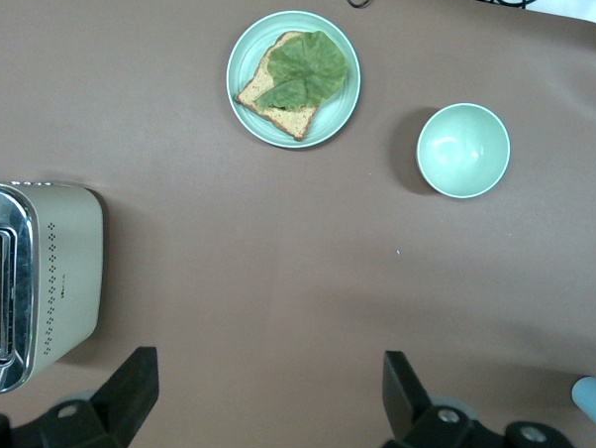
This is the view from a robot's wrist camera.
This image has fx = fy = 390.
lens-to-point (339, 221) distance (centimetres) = 61
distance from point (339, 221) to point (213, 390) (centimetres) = 35
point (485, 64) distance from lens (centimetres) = 60
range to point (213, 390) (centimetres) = 64
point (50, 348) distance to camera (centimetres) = 49
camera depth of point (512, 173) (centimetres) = 61
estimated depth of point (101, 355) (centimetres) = 63
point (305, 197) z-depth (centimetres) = 61
